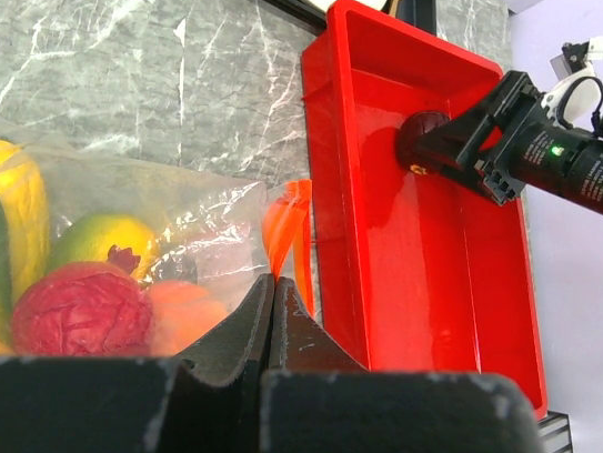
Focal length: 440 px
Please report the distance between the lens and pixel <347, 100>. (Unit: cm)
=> 37.9 cm
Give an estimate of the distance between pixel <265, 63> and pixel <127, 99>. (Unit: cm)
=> 14.7 cm
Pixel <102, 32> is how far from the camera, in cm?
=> 33.6 cm
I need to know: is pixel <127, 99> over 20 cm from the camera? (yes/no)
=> yes
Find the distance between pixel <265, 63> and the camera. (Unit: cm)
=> 42.8 cm
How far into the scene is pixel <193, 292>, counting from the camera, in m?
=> 0.278 m
